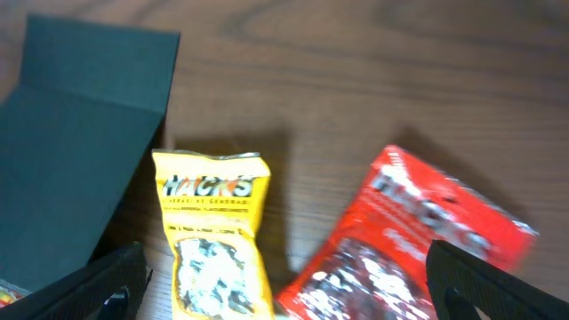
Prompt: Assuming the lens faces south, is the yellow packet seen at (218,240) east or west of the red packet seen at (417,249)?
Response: east

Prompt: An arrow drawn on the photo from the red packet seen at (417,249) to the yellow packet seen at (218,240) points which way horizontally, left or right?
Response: left

